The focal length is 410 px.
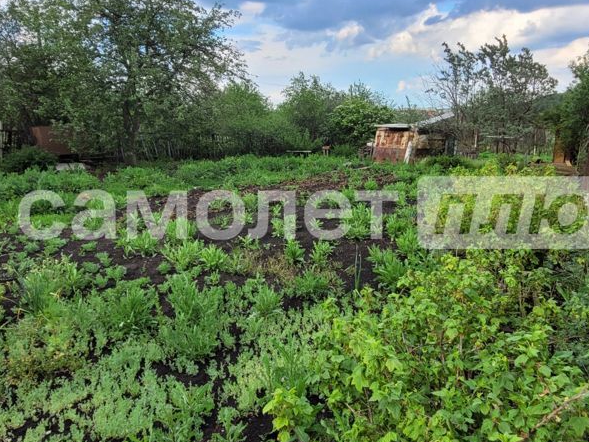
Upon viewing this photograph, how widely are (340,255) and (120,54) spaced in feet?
33.9

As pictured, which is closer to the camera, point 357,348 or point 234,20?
point 357,348

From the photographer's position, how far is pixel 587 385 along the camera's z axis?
1.22m

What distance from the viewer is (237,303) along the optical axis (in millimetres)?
3569

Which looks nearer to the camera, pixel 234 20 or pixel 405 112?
pixel 234 20

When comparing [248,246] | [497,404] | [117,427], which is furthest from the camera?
[248,246]

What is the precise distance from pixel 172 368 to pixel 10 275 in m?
2.13

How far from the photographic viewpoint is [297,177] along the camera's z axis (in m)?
9.66

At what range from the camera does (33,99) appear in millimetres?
13391

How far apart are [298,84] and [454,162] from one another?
14265mm

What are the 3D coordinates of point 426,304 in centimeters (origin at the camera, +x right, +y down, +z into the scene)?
(59, 37, 175)

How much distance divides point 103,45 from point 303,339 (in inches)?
469

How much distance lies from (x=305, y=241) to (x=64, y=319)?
2540 millimetres

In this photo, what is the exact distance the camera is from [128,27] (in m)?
11.7

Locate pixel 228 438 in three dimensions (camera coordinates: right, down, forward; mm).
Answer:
(-333, 1140, 2200)

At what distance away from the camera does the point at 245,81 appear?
14070mm

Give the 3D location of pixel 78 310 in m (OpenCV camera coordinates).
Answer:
(-1.60, 0.67, 3.25)

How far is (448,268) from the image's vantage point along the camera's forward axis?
2372mm

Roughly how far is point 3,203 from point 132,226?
310 cm

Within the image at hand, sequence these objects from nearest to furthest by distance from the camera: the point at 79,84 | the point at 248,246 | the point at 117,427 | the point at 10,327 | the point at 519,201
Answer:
1. the point at 117,427
2. the point at 10,327
3. the point at 519,201
4. the point at 248,246
5. the point at 79,84

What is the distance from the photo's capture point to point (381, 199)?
6.40m

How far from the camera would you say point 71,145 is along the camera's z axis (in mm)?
12683

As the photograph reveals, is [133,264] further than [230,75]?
No
